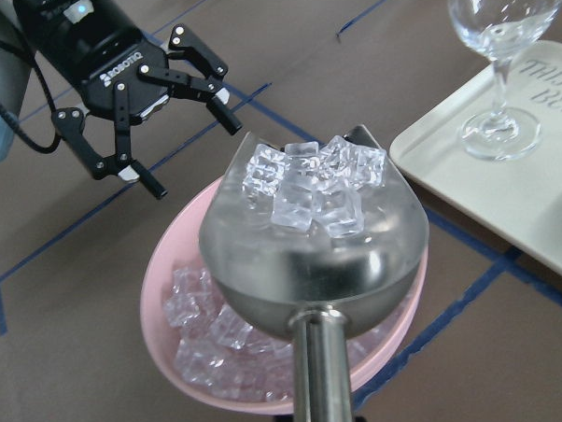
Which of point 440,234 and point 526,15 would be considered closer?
point 526,15

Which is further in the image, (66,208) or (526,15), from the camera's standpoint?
(66,208)

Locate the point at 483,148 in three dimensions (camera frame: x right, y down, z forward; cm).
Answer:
(19.2, -5.9, 40.8)

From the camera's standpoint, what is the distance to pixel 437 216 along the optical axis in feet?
1.254

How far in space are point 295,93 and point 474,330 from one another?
0.381 meters

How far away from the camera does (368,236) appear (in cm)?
17.2

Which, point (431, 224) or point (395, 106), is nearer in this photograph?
point (431, 224)

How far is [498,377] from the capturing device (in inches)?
11.29

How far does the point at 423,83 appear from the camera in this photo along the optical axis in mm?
502

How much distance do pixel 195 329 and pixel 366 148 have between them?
182 mm

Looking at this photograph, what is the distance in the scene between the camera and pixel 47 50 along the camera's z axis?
335 millimetres

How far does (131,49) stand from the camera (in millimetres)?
337

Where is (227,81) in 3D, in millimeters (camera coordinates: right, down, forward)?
(-82, -198, 659)

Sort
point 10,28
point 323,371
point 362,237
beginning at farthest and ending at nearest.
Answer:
point 10,28 → point 362,237 → point 323,371

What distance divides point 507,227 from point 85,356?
0.400m

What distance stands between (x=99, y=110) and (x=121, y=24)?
6.7 centimetres

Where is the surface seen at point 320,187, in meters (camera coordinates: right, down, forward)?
(0.019, -0.011, 0.203)

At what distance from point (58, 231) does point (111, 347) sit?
0.732 ft

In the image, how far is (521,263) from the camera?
33.0cm

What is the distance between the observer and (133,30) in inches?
13.12

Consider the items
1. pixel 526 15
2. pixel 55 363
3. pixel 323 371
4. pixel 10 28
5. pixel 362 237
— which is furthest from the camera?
pixel 55 363

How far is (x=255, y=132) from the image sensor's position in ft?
1.815

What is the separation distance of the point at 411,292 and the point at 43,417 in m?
0.347
